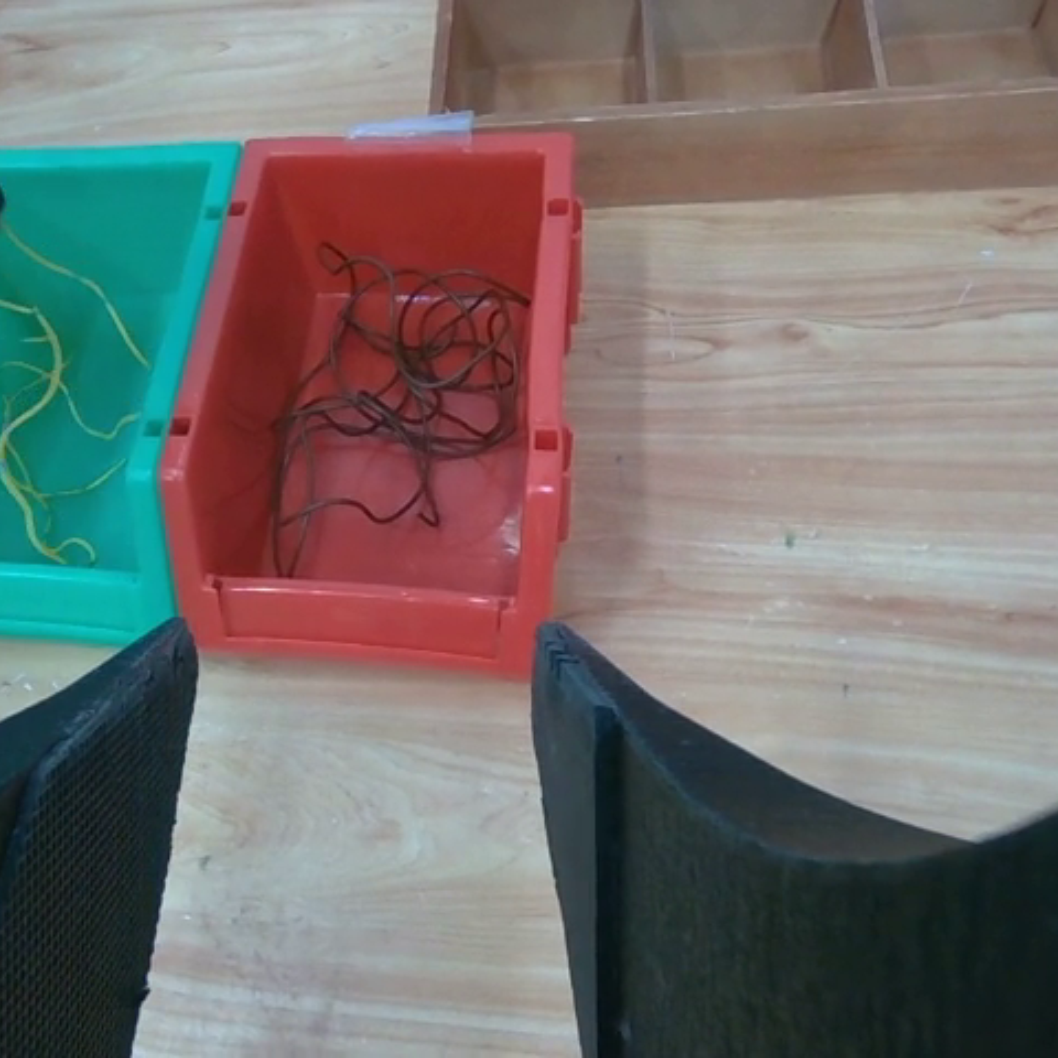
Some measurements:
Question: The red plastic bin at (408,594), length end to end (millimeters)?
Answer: Approximately 179 millimeters.

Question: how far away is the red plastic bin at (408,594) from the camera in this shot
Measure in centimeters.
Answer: Approximately 29.7 centimeters.

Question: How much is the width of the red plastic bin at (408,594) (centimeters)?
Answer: Approximately 11.9 centimeters.

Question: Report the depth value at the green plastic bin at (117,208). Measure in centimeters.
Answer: Approximately 37.0 centimeters.

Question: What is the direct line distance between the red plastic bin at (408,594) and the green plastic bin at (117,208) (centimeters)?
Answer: Approximately 19.9 centimeters.

